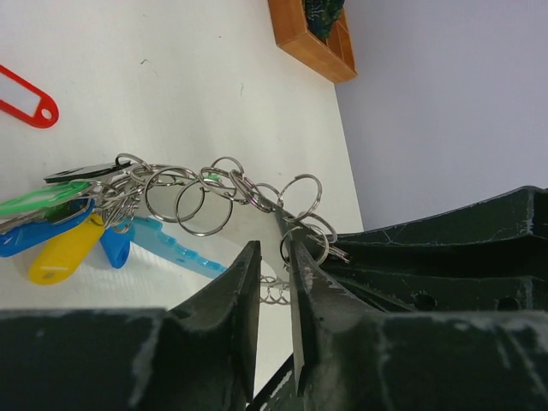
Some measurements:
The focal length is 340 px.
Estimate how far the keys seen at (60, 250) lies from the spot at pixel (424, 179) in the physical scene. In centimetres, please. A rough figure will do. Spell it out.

sixty-six centimetres

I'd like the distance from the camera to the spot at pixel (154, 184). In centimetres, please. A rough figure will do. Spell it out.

fifteen centimetres

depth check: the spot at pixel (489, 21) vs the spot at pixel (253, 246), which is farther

the spot at pixel (489, 21)

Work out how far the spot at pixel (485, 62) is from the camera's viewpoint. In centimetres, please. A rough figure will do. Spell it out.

sixty centimetres

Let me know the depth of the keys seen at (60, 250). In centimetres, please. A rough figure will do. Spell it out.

seventeen centimetres

